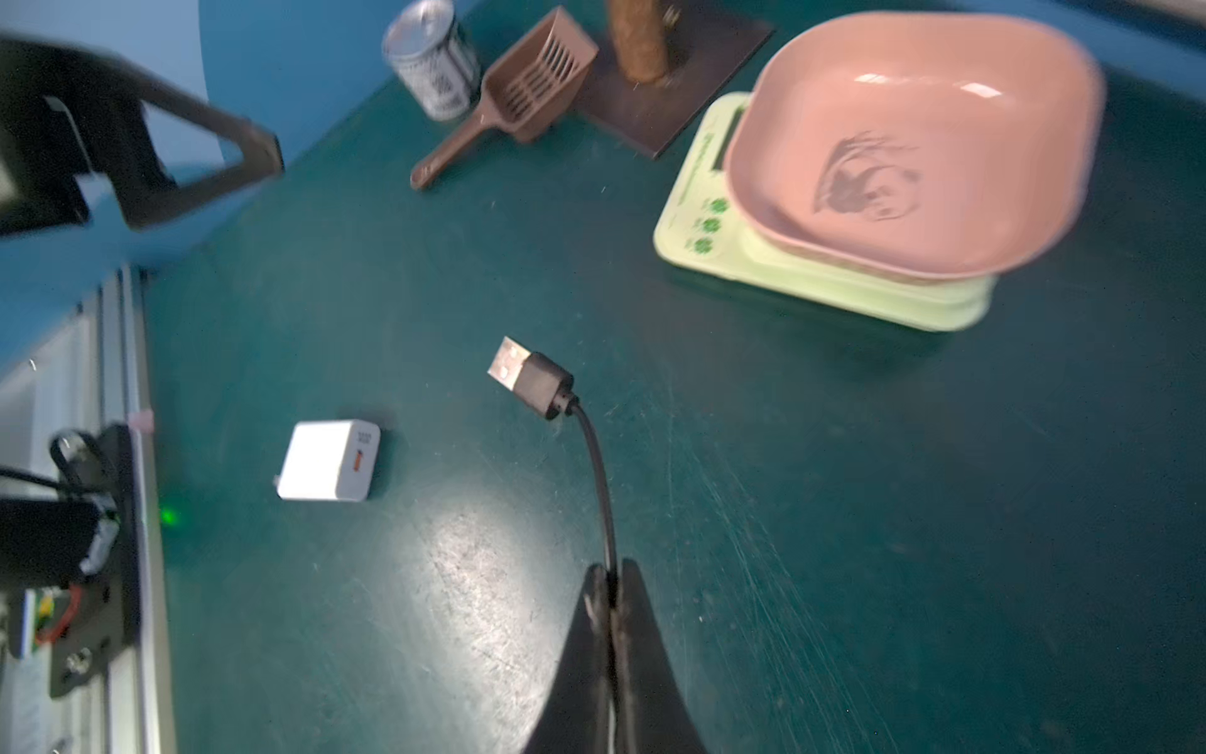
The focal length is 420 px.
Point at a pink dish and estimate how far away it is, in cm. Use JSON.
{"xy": [914, 143], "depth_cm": 23.9}
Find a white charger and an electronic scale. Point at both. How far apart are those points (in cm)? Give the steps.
White charger: at (330, 459), depth ~ 29.2 cm
Electronic scale: at (685, 222), depth ~ 29.1 cm
Offset in the image plane ~ 28.9 cm
Depth offset = 29.2 - 29.1 = 0.1 cm
Straight-line distance = sqrt(offset in the image plane**2 + depth offset**2) = sqrt(28.9**2 + 0.1**2) = 28.9 cm
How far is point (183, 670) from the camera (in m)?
0.30
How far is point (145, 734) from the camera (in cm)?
29.3
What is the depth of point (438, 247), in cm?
37.7
